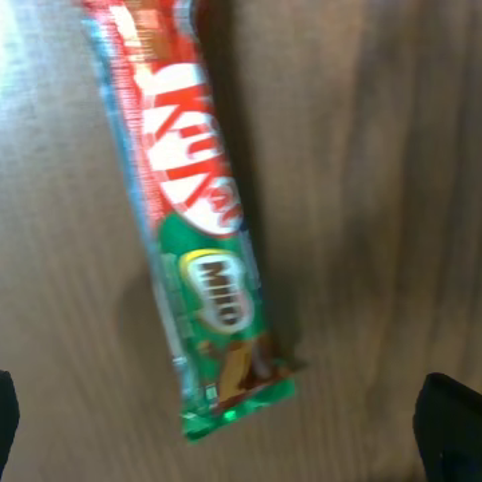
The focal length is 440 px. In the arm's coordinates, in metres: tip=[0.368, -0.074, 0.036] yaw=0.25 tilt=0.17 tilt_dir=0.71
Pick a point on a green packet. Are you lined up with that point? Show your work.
Green packet: at (230, 370)
Where the gripper would land: (196, 334)
Error right in the image: about 0.009 m
Error up in the image: about -0.013 m
Image right, in the arm's axes = (cos(yaw), sin(yaw)) = (cos(0.25), sin(0.25)) = (0.969, 0.247)
Image up, in the arm's axes = (-sin(yaw), cos(yaw)) = (-0.247, 0.969)
Move = error right * image right + error up * image up = 0.009 * (0.969, 0.247) + (-0.013) * (-0.247, 0.969) = (0.012, -0.010) m
New position = tip + move = (0.368, -0.074) + (0.012, -0.010) = (0.380, -0.084) m
Distance to move = sqrt(0.012^2 + (-0.010)^2) = 0.016 m
Lined up (within 0.02 m)? 0.016 < 0.02, so yes
